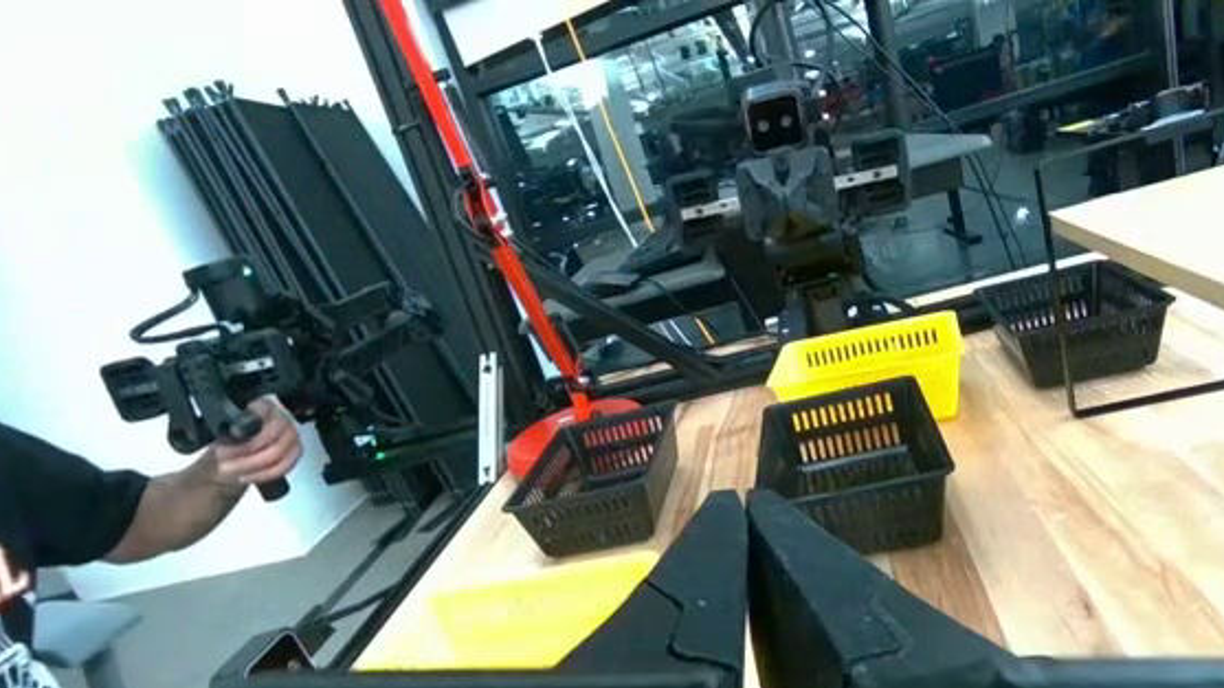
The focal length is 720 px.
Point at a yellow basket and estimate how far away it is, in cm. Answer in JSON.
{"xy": [858, 359], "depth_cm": 54.8}
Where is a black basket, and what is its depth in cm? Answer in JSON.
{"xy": [853, 453], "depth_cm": 51.9}
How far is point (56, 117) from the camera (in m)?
2.048
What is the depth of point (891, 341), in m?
0.558
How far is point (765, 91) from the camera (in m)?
0.561
